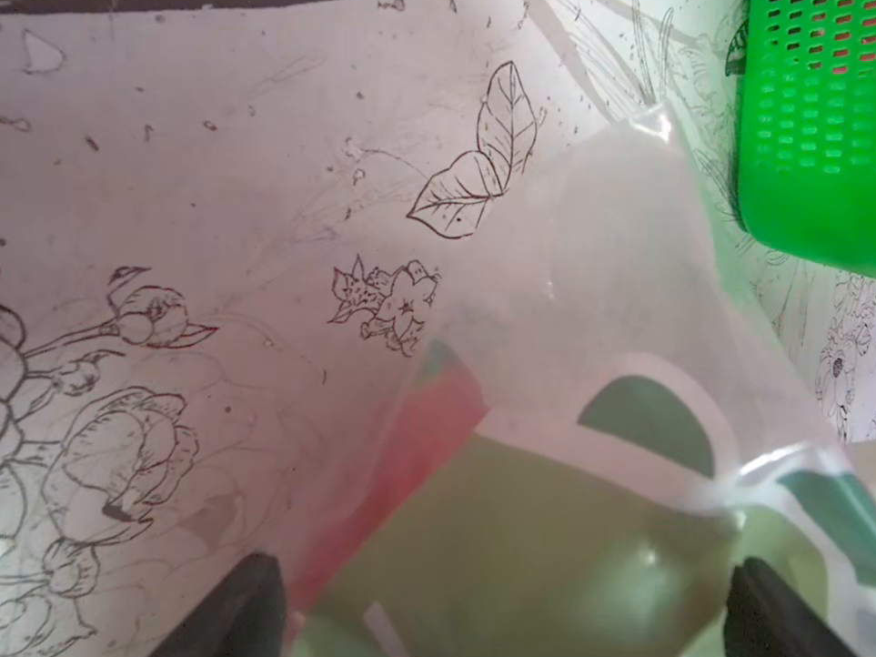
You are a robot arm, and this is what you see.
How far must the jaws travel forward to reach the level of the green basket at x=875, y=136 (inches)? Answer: 7.7 inches.
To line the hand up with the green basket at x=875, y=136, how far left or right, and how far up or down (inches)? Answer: Right by 6.3 inches, up by 0.3 inches.
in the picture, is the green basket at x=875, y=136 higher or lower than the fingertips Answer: Higher.
